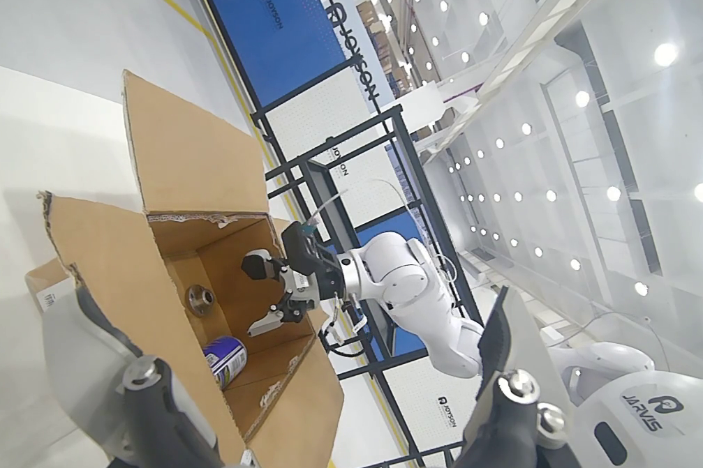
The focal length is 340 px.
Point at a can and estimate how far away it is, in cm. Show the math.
Location: (227, 356)
Opposite edges: (217, 338), (236, 375)
Apparent span = √((236 - 217)² + (375 - 338)²) = 42 px
Real span ≈ 6.2 cm
Depth = focal length · real span / apparent span = 340 · 6.2 / 42 = 50.2 cm
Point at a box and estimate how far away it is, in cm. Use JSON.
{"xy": [200, 169], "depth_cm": 37.6}
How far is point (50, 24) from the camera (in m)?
1.265
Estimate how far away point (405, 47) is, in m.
5.350
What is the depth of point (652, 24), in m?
3.325
